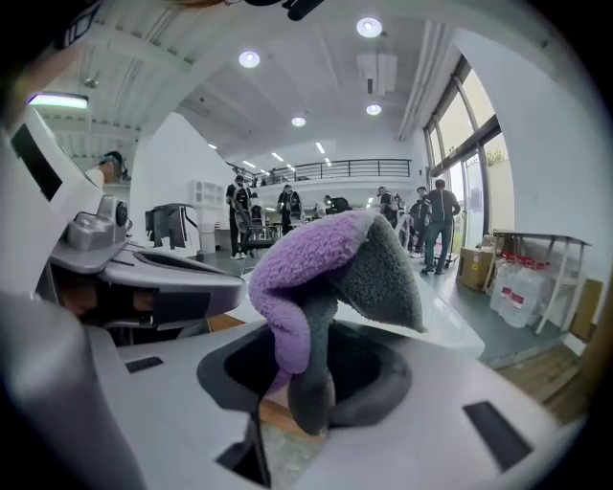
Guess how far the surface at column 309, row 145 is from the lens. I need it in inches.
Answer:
211.6
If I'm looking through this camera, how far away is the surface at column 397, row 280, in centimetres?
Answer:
7.2
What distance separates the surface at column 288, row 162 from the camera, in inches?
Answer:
230.9
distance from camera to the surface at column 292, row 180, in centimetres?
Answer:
616.8
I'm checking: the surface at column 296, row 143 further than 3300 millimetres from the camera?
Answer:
Yes
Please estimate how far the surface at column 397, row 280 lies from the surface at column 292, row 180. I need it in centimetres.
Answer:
686.6
